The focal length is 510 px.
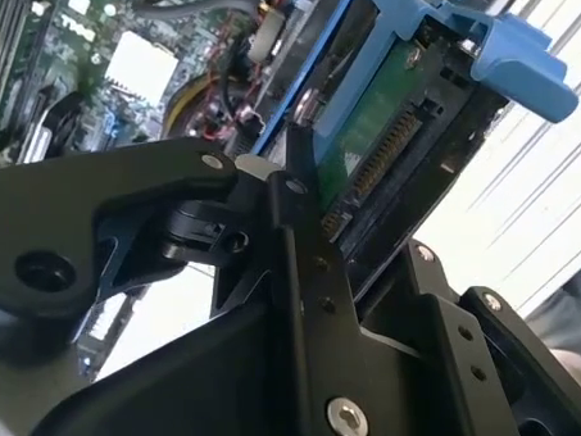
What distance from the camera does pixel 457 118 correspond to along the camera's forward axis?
10.6cm

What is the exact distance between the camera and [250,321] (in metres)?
0.084

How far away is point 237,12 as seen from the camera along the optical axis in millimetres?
366

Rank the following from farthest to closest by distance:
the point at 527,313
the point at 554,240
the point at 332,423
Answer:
the point at 527,313 → the point at 554,240 → the point at 332,423

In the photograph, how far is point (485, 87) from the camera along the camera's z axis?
10.1 cm

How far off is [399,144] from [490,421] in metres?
0.060

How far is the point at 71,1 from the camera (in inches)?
14.77

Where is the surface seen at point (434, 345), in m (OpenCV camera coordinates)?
(0.026, 0.023, 0.093)

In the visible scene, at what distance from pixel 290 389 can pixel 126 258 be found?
0.048 meters

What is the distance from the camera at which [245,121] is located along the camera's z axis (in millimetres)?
351

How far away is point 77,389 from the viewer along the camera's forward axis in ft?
0.227

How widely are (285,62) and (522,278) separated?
1.202 ft

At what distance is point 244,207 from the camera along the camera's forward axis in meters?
0.113

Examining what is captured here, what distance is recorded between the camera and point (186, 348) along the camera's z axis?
0.075 m

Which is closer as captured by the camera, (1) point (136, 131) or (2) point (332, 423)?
(2) point (332, 423)

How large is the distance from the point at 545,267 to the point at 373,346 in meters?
0.462

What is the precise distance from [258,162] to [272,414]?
69 millimetres

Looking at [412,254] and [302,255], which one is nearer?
[302,255]

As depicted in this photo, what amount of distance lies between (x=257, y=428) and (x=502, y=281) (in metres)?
0.484

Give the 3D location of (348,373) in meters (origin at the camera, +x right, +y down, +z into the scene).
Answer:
(0.008, 0.022, 0.074)

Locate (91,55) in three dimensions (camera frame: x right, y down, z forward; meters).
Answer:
(-0.155, -0.127, 0.396)

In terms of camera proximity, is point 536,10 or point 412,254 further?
point 536,10

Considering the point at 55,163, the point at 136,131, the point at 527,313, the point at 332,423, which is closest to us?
the point at 332,423
